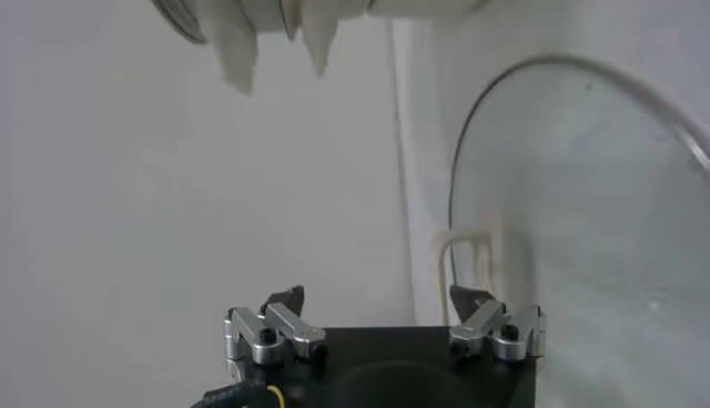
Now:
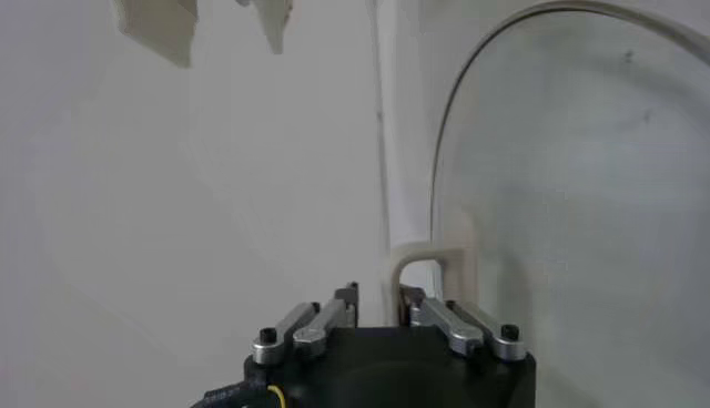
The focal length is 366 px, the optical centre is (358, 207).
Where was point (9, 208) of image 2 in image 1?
[75, 212]
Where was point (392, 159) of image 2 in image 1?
[409, 158]
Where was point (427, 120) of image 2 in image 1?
[442, 125]
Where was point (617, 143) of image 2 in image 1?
[585, 147]
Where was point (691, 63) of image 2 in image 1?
[625, 95]
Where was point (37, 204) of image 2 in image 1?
[98, 207]
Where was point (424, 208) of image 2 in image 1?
[440, 202]
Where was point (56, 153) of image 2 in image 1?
[113, 162]
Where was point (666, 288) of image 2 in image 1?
[618, 248]
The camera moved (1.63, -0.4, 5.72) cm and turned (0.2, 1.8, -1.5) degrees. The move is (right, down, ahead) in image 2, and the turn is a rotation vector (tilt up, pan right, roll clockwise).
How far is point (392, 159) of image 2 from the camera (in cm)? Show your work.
Same point in image 1: (409, 158)
Lens distortion: small
With the camera's turn undone = (409, 158) rotated by (-0.2, -1.8, 1.5) degrees = (399, 161)
Shift in x = 399 - 392 = 7 px, too small to triangulate
Estimated depth ≈ 48.5 cm
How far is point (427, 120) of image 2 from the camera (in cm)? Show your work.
Same point in image 1: (442, 125)
Lens distortion: small
With the camera's turn undone = (442, 125) rotated by (-0.2, -1.8, 1.5) degrees = (432, 129)
Shift in y = 129 - 120 = 9 px, too small to triangulate
Estimated depth ≈ 33.8 cm
